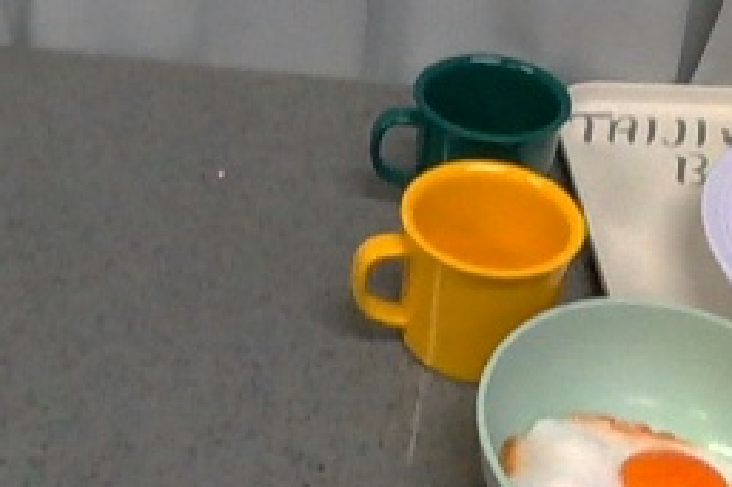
[request] For a two-finger grasp, how wide is the yellow mug @ x=488, y=243 in millimeters?
[reply] approximately 91mm
[request] How much distance separates the camera from the yellow mug @ x=488, y=243 in millimeters?
[reply] approximately 504mm
